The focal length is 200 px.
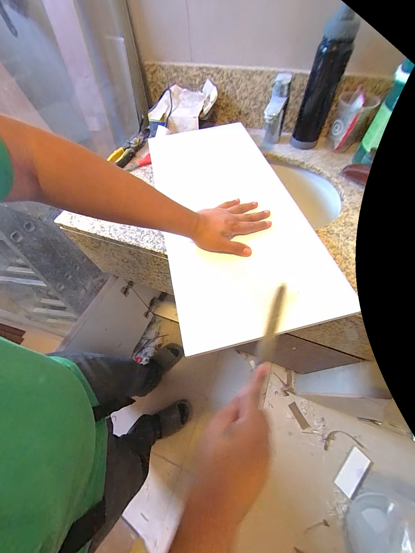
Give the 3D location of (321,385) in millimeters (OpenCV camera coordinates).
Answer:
(460, 440, 808)

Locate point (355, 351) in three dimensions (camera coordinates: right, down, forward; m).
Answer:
(0.400, 0.204, 0.540)

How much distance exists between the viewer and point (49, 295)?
4.004 feet

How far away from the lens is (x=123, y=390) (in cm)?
59.7

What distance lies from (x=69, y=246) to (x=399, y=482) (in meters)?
1.751

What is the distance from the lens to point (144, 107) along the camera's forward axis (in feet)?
2.561

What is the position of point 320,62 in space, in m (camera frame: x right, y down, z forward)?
(0.282, -0.535, 0.499)

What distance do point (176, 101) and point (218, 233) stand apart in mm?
593

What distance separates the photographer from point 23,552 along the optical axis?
152 mm

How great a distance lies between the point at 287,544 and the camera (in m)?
0.857

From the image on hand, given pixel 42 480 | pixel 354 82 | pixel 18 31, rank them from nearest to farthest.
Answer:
pixel 42 480 → pixel 354 82 → pixel 18 31

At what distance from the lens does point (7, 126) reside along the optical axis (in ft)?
0.662

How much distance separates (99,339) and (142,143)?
0.749 metres

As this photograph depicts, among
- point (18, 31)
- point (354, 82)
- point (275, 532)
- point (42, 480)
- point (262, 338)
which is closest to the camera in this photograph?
point (42, 480)

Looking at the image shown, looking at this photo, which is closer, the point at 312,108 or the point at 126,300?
the point at 312,108

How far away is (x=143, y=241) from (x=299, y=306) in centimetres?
36.3

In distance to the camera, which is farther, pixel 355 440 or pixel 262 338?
pixel 355 440

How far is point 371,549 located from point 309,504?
0.925 feet

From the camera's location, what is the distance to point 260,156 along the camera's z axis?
0.586m

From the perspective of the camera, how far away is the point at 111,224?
50.1 centimetres

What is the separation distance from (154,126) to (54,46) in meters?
0.401

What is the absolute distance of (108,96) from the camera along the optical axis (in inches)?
28.25

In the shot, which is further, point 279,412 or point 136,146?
point 279,412
